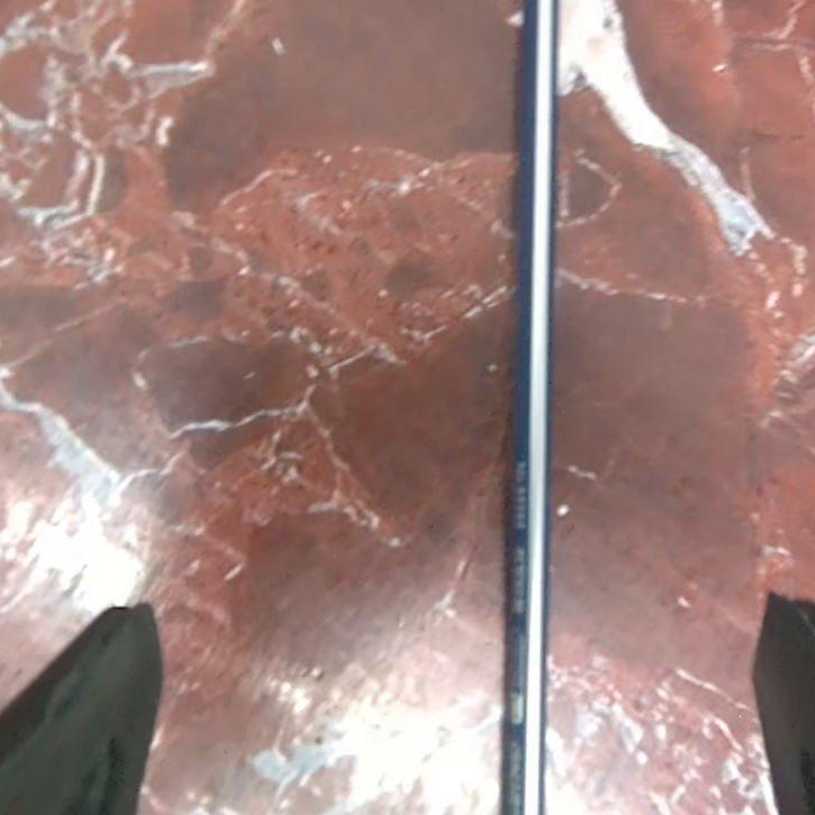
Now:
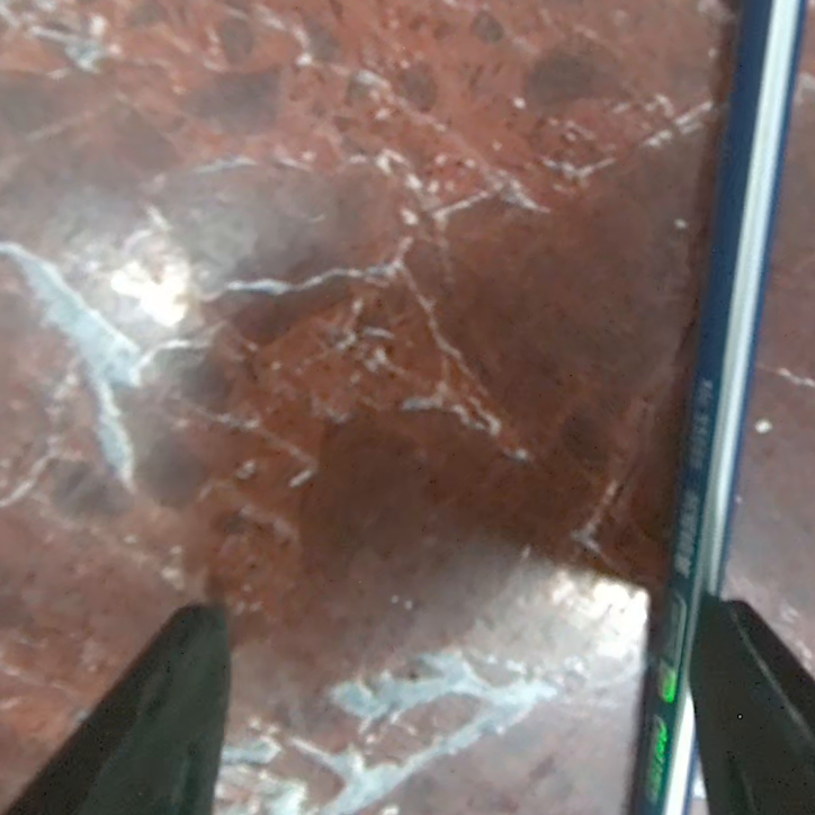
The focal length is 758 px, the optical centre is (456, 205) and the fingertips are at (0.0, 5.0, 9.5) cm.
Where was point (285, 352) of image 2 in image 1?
[225, 474]
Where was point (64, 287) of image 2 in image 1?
[69, 434]
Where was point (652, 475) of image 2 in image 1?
[489, 553]
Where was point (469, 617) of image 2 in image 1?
[362, 683]
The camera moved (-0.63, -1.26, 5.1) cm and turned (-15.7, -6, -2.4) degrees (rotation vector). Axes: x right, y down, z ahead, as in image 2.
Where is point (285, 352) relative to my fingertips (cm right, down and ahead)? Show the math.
In image 1: (225, 474)
Lens distortion: small, but non-square pixels can throw off triangulation
Estimated depth ≈ 9.4 cm
Right of the camera = (x − centre x) × depth ÷ focal length = (285 − 456) × 9.4 ÷ 758 = -2.1 cm
Down from the camera = (y − centre y) × depth ÷ focal length = (352 − 205) × 9.4 ÷ 758 = 1.8 cm
From the fingertips = (right, down, depth) − fingertips = (-2.1, 1.8, 9.4) − (0.0, 5.0, 9.5) = (-2.1, -3.2, -0.1) cm
Between the fingers? no
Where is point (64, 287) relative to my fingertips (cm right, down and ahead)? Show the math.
In image 1: (69, 434)
Lens distortion: small
Corrected for the turn = (69, 434) rotated by (15.7, 6, 2.4) degrees = (173, 201)
Parallax in x = 173 − 64 = 109 px
Pixels from centre = 173 − 456 = -283 px
Depth = (focal length × move right − pixels from centre × move ahead) ÷ parallax = (758 × (-0.63) − (-283) × 5.1) ÷ 109 = (-477.54 − (-1443.3)) ÷ 109 = 965.76 ÷ 109 = 8.9 cm
Right of the camera = (x − centre x) × depth ÷ focal length = (64 − 456) × 8.9 ÷ 758 = -4.6 cm
Down from the camera = (y − centre y) × depth ÷ focal length = (287 − 205) × 8.9 ÷ 758 = 1.0 cm
From the fingertips = (right, down, depth) − fingertips = (-4.6, 1.0, 8.9) − (0.0, 5.0, 9.5) = (-4.6, -4.0, -0.6) cm
Between the fingers? no
